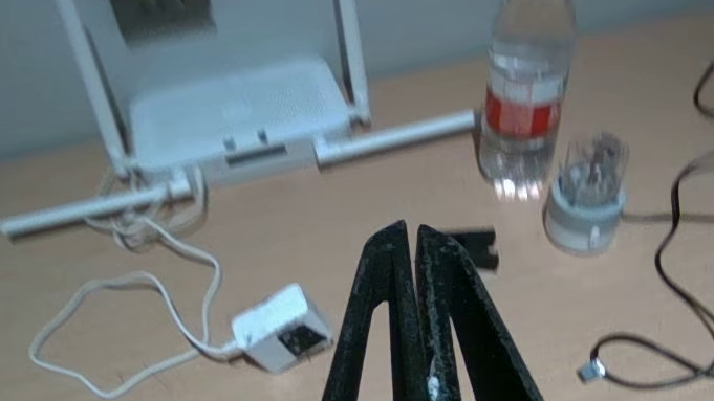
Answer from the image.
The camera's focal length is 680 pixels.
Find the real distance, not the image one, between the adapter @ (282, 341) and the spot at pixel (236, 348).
about 47mm

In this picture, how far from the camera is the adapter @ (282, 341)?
about 478mm

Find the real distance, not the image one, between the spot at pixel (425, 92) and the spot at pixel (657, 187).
about 252mm

